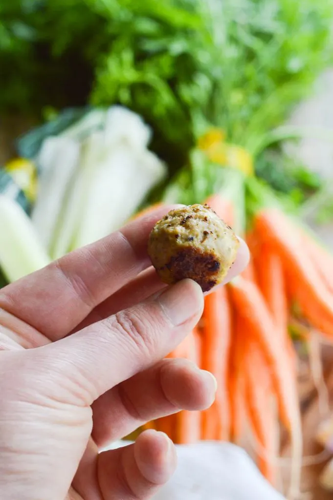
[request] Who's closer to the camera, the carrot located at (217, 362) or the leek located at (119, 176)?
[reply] the carrot
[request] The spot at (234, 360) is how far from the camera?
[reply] 0.367 m
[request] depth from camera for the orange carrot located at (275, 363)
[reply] 0.347 m
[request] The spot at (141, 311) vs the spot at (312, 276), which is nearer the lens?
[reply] the spot at (141, 311)
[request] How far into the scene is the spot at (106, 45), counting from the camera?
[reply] 0.452 m
